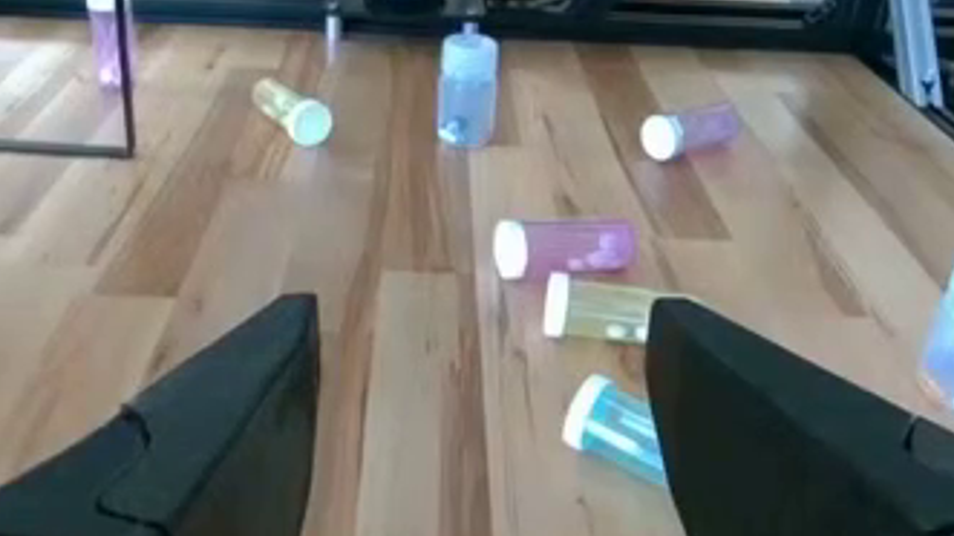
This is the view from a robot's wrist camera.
how far do I still have to push forward to be even with the white cap seen at <598, 384> Answer: Approx. 18.5 centimeters
What side-to-side motion aligns the claw with the white cap seen at <598, 384>? Answer: 5.3 centimeters right
How far would the fingers have to move in a straight line to touch the pink bottle seen at <546, 246>? Answer: Approx. 31.9 centimeters
